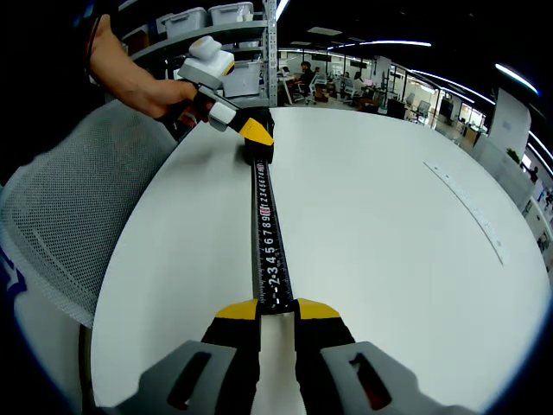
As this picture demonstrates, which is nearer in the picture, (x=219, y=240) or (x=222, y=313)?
(x=222, y=313)

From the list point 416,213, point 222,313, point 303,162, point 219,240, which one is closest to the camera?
point 222,313

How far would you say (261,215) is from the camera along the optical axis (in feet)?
0.603

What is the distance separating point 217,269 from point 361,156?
0.311 meters

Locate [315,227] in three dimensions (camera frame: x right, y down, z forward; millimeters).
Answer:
(38, 15, 189)

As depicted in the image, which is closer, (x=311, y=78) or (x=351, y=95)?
(x=311, y=78)

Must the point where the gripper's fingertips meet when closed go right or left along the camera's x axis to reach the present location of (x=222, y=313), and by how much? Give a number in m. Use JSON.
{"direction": "left", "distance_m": 0.034}

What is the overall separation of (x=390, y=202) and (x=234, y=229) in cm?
20.3

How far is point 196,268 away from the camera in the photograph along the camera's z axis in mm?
154

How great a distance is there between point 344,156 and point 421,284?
250 millimetres

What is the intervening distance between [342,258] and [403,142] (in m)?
0.458

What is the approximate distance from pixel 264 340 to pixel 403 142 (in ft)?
1.808

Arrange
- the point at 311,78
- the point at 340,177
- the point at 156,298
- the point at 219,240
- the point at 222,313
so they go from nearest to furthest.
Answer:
the point at 222,313, the point at 156,298, the point at 219,240, the point at 340,177, the point at 311,78

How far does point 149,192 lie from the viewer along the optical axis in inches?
9.64

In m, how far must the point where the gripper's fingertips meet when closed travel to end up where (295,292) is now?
0.017

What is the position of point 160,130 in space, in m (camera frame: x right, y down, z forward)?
(-0.288, -0.200, 0.338)

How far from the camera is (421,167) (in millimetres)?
302

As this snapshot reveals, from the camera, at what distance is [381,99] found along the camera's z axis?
11.996 feet

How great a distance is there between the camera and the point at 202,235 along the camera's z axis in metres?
0.183

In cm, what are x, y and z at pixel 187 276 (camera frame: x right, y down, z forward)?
(-8.6, 5.9, 14.8)

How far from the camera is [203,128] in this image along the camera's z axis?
1.539 ft

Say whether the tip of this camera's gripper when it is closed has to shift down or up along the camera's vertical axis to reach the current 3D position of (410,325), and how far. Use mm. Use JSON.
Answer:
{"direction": "down", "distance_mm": 36}

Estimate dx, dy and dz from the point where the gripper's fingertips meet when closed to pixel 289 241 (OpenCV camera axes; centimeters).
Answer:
(0.6, -3.4, 5.2)

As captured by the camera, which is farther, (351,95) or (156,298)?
(351,95)

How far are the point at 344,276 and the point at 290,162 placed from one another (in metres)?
0.201

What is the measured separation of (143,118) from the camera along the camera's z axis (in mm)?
281

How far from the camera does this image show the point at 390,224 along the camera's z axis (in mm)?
190
